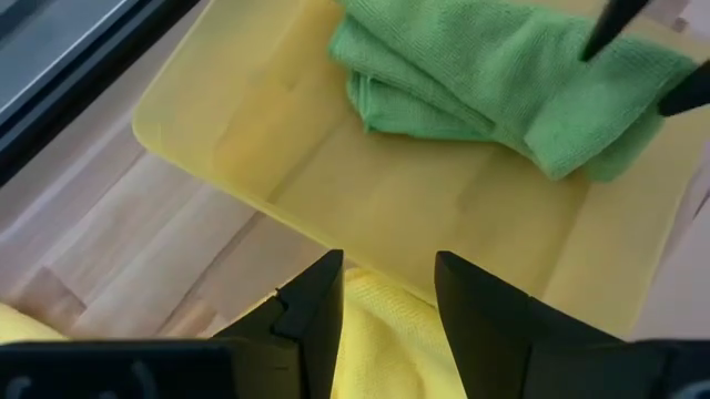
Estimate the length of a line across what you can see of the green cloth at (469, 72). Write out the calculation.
Actual size ≈ 18.4 cm
Opposite edges: (333, 36), (661, 123)
Size in pixels = √((661 − 333)² + (123 − 36)²) = 339 px
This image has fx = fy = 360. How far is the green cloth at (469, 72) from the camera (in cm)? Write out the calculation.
Depth = focal length × actual size / size in pixels = 360 × 18.4 / 339 = 19.5 cm
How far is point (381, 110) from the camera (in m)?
0.225
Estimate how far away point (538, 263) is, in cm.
22.9
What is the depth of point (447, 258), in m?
0.098
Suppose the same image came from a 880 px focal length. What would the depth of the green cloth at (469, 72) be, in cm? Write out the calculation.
Depth = focal length × actual size / size in pixels = 880 × 18.4 / 339 = 47.8 cm
